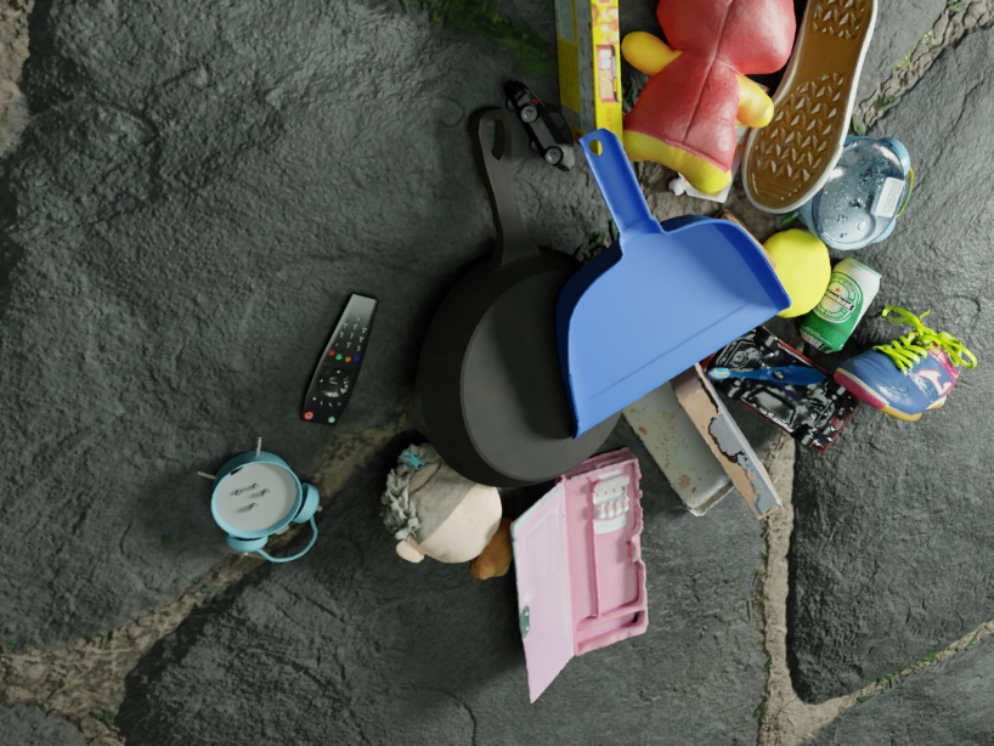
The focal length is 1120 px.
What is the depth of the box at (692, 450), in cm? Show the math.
Opposite edges: (674, 378), (760, 519)
Physical span ≈ 17.2 cm
Span in pixels = √((760 − 674)² + (519 − 378)²) = 165 px
Depth = focal length × physical span / span in pixels = 1120 × 17.2 / 165 = 116.8 cm
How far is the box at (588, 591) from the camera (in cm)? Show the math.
Opposite edges: (627, 449), (533, 701)
Physical span ≈ 28.1 cm
Span in pixels = √((627 − 533)² + (701 − 449)²) = 269 px
Depth = focal length × physical span / span in pixels = 1120 × 28.1 / 269 = 117.0 cm
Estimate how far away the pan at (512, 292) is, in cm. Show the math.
Opposite edges: (474, 112), (563, 474)
Physical span ≈ 33.5 cm
Span in pixels = √((563 − 474)² + (474 − 112)²) = 373 px
Depth = focal length × physical span / span in pixels = 1120 × 33.5 / 373 = 100.6 cm
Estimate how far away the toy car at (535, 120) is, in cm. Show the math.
Opposite edges: (514, 80), (568, 171)
Physical span ≈ 9.2 cm
Span in pixels = √((568 − 514)² + (171 − 80)²) = 106 px
Depth = focal length × physical span / span in pixels = 1120 × 9.2 / 106 = 97.2 cm
